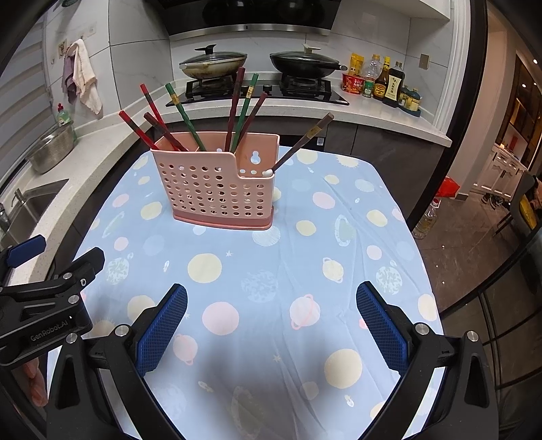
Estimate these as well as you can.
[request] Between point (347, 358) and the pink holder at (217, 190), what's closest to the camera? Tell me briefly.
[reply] Point (347, 358) sits closer.
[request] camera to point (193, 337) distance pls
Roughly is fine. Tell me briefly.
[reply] Roughly 231 mm from the viewpoint.
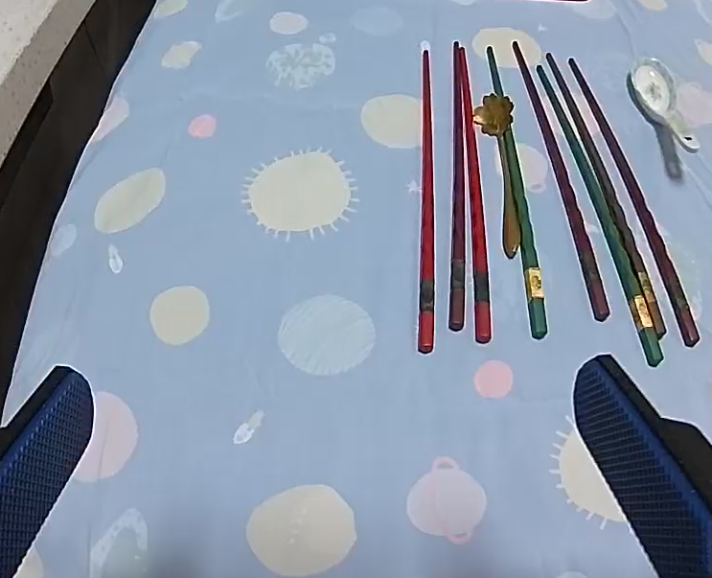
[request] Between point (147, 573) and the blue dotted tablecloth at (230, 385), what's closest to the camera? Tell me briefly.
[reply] Point (147, 573) sits closer.
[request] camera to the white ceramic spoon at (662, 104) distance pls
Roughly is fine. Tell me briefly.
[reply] Roughly 377 mm from the viewpoint.
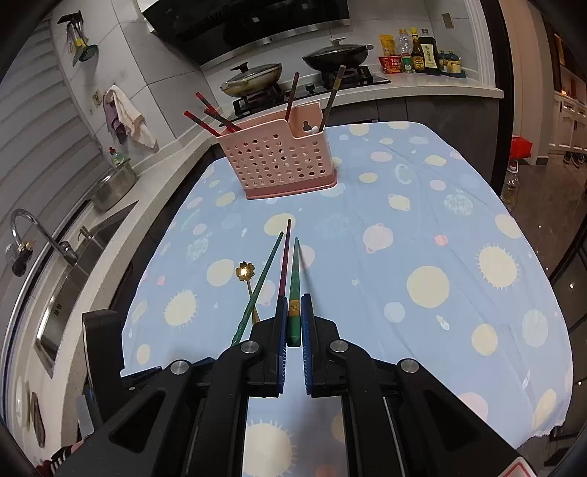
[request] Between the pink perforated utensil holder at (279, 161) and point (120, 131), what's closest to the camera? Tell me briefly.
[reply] The pink perforated utensil holder at (279, 161) sits closer.
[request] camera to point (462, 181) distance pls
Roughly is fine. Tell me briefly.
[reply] Roughly 308 mm from the viewpoint.
